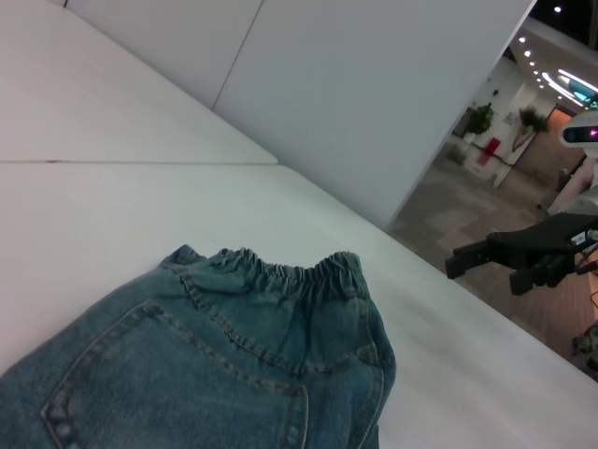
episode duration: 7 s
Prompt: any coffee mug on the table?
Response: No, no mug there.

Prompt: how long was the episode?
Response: 7 s

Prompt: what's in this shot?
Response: A blue denim garment with a gathered elastic waist lies on a white surface, with a black gripper at the right and an indoor floor area with plants behind.

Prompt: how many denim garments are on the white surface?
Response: There is one denim garment.

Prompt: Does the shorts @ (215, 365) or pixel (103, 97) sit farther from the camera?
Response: Pixel (103, 97), it's more distant.

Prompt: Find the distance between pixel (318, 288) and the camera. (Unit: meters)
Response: Its depth is about 0.439 m.

